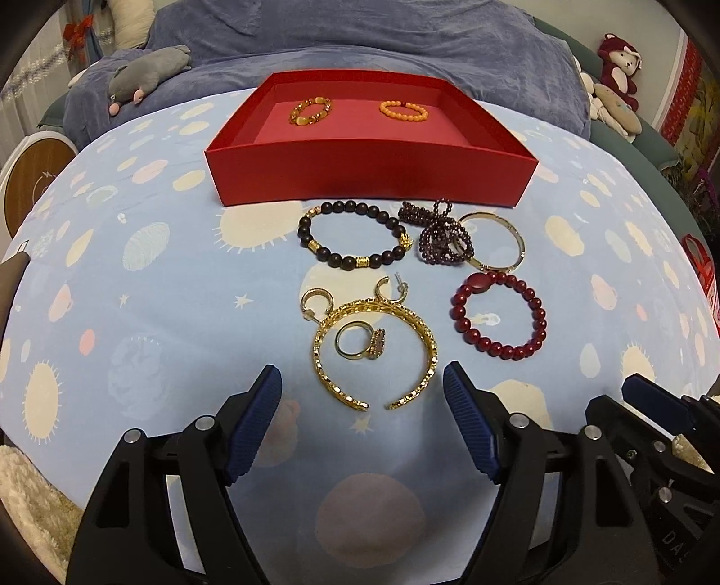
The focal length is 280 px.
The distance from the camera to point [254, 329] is 5.3 inches.
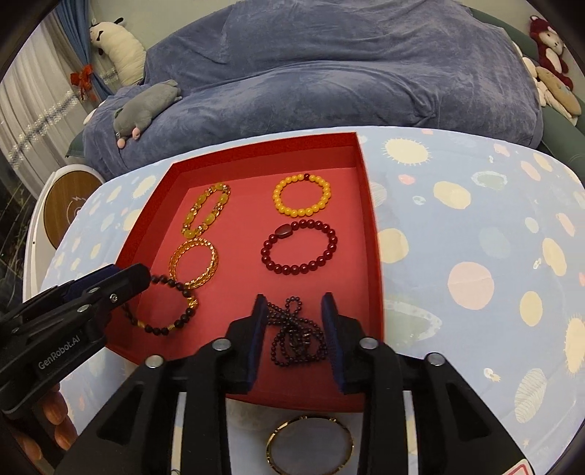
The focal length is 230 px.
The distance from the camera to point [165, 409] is 2.0 inches.
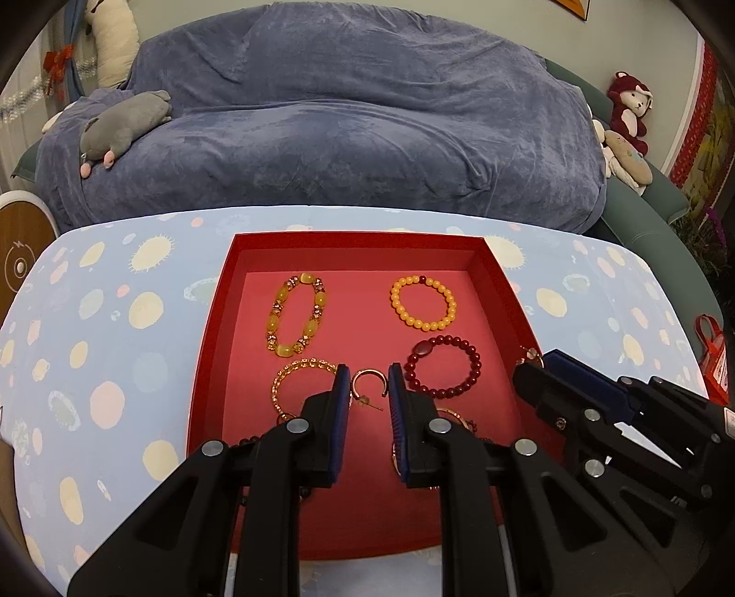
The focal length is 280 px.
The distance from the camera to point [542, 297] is 11.5 inches.
